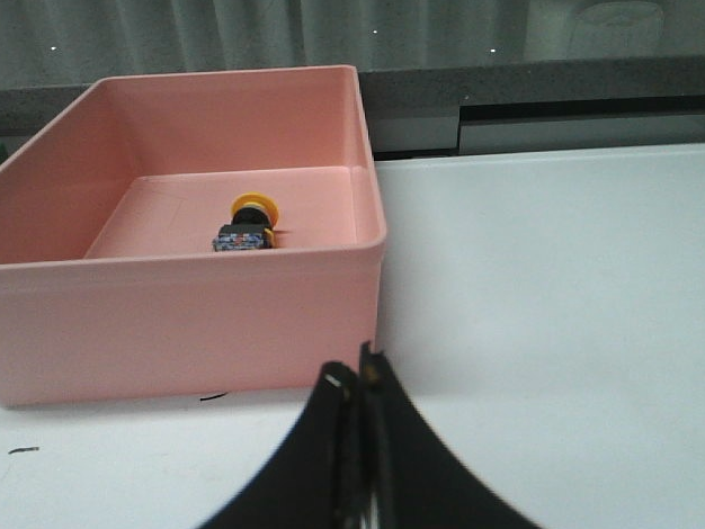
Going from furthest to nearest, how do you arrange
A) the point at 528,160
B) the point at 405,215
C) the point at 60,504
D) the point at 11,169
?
the point at 528,160 > the point at 405,215 > the point at 11,169 > the point at 60,504

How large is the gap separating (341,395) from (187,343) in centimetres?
21.8

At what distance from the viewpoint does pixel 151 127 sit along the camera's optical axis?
1.769 ft

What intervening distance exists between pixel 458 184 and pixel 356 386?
0.459m

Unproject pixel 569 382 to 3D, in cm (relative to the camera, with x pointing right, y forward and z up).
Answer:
(12.6, 32.7, -6.8)

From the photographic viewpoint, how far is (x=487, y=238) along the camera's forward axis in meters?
0.456

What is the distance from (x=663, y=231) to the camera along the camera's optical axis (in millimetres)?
455

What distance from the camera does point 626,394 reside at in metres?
0.317

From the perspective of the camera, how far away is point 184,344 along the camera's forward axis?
0.296 metres

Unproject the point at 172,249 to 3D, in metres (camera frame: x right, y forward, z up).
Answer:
(-0.147, 0.453, 0.013)

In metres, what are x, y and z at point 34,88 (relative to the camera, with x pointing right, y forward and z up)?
(-0.304, 0.527, 0.168)

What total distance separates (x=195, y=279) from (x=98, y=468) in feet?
0.371

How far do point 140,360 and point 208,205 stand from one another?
23.6 centimetres

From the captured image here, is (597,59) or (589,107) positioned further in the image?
(589,107)

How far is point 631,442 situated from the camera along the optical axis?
0.291 meters

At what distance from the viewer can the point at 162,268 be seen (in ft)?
0.865

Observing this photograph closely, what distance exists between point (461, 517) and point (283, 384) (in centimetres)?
26.6

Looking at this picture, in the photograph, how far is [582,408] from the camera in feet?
1.019

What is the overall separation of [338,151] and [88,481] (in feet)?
1.240

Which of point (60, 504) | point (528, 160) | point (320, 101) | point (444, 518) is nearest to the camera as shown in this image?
point (444, 518)

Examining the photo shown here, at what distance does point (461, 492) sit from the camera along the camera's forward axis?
69 mm

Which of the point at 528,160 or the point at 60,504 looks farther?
the point at 528,160
